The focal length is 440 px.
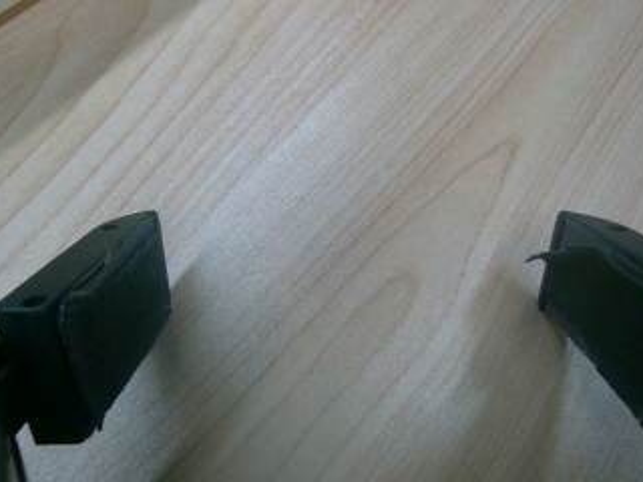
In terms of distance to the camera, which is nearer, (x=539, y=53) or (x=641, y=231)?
(x=641, y=231)

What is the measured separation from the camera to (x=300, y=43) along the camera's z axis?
0.433ft

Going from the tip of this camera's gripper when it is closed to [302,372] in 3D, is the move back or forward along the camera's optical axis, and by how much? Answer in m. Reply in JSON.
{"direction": "back", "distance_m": 0.018}

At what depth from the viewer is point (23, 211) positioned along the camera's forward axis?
0.11 m

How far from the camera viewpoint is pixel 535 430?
3.49 inches

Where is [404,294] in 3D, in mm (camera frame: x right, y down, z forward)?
(19, 12, 100)

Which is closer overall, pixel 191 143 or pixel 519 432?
pixel 519 432

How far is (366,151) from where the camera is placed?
0.12 m

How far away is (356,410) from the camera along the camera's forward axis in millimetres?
90

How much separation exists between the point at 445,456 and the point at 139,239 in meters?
0.07

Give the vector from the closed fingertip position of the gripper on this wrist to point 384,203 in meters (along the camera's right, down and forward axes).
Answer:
(0.006, -0.011, -0.002)

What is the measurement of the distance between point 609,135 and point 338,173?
0.07 meters

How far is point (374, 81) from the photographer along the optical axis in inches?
4.95

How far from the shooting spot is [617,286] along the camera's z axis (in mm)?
69

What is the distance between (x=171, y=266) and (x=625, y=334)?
91 mm

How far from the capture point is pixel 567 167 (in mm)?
114

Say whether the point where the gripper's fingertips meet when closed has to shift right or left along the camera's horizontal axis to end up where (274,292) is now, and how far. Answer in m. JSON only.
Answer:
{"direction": "left", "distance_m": 0.021}

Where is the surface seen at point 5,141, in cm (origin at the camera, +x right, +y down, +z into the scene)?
(-8.6, -2.7, 11.7)

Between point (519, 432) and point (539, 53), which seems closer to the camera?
point (519, 432)

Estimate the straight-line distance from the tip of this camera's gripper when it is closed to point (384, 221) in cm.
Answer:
1.0

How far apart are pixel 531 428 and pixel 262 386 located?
0.06 meters

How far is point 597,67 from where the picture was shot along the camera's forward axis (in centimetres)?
12.8

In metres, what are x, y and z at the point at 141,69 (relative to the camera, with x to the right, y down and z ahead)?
(-0.053, -0.051, 0.128)

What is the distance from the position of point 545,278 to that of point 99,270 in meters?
0.09
